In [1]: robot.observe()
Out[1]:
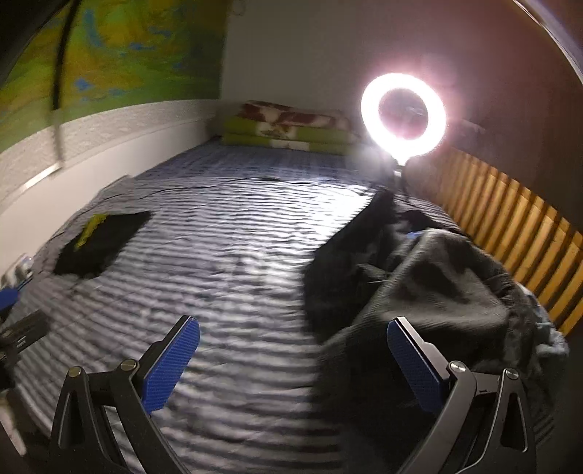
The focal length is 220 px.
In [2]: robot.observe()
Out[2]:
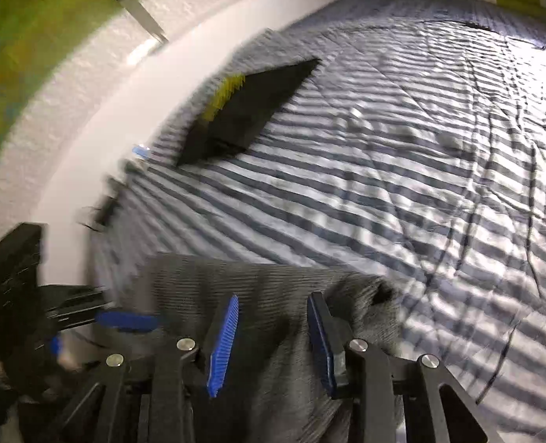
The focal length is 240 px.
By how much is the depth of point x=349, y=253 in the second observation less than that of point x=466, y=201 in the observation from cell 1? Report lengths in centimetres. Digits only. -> 43.5
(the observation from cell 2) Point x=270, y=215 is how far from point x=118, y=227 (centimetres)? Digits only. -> 38.4
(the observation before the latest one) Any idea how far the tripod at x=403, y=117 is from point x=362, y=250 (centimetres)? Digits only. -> 53.7
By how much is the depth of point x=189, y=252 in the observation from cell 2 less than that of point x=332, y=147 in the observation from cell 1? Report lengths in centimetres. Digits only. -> 98.0
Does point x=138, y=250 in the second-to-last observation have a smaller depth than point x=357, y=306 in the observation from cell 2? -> no
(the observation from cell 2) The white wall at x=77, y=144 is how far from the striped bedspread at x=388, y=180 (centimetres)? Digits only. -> 67.2
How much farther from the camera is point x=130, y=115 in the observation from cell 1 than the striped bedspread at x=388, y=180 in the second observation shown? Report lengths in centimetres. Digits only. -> 44.6
